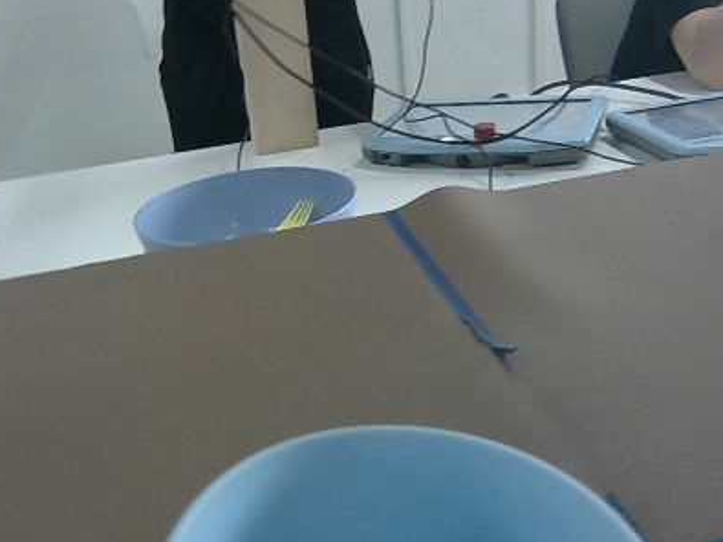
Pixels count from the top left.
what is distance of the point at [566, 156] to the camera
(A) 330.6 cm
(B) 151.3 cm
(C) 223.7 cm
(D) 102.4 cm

D

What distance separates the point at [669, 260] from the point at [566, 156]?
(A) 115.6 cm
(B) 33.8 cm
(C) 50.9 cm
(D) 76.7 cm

C

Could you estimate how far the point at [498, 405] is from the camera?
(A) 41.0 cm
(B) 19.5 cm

A

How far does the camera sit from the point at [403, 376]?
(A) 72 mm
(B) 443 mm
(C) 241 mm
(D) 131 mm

B

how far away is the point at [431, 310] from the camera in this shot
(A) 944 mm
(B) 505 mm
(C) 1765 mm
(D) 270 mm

B

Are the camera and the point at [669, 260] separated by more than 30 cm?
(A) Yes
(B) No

A

